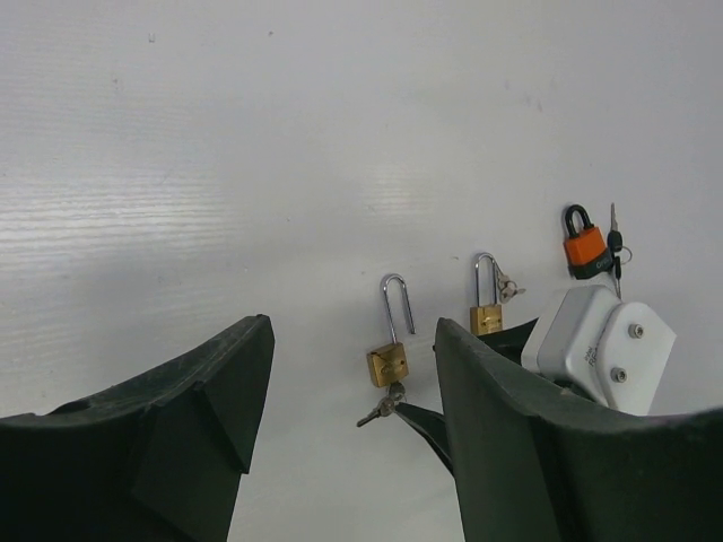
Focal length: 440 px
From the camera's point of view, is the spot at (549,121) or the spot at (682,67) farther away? The spot at (682,67) is farther.
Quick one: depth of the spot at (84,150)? Somewhere near 24.7 centimetres.
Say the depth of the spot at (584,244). Approximately 43.9 centimetres.
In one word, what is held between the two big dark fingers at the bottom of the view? Nothing
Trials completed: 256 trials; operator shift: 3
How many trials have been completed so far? 256 trials have been completed.
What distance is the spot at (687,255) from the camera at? 57.4 centimetres or so.
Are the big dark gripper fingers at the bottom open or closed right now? They are open.
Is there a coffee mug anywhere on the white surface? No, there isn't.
